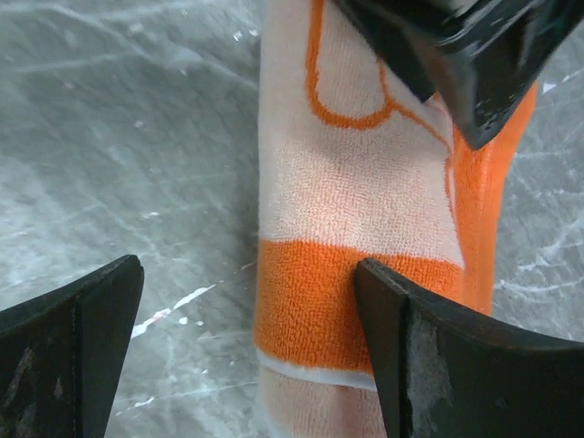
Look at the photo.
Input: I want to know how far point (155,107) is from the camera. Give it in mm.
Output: about 199 mm
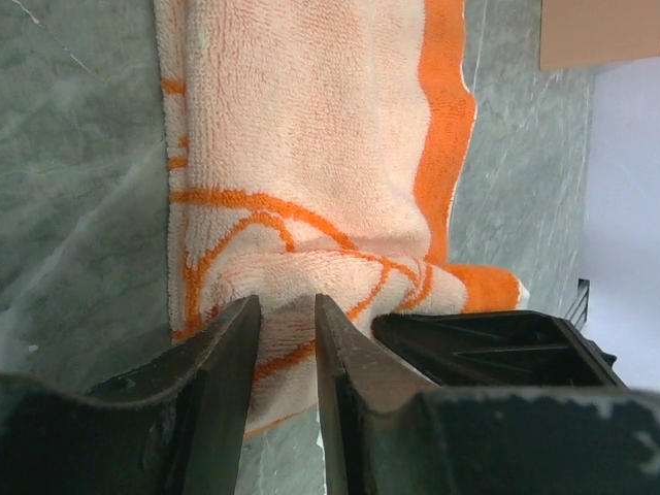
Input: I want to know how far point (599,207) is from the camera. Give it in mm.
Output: about 698 mm
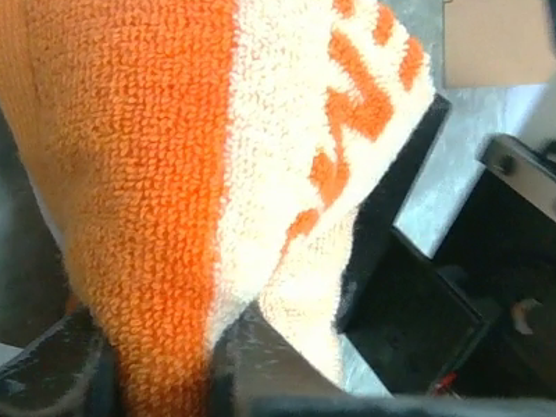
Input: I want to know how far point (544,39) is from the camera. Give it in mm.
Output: about 435 mm
